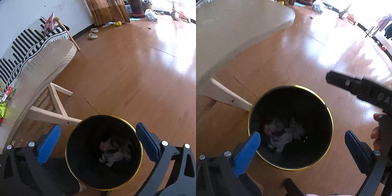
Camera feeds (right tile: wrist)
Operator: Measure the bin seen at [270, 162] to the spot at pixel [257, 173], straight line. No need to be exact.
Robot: about 0.31 meters
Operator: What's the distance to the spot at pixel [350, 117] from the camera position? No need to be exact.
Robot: about 0.66 meters
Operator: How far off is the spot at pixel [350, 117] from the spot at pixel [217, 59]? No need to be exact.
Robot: about 0.78 meters
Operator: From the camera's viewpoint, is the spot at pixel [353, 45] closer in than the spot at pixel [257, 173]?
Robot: no
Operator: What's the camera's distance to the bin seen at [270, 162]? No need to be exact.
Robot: about 0.21 meters
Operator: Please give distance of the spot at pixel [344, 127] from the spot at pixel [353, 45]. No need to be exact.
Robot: about 1.27 meters
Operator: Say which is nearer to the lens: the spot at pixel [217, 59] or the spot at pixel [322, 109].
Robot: the spot at pixel [217, 59]
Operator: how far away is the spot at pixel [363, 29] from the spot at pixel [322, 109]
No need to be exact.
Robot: about 3.16 meters
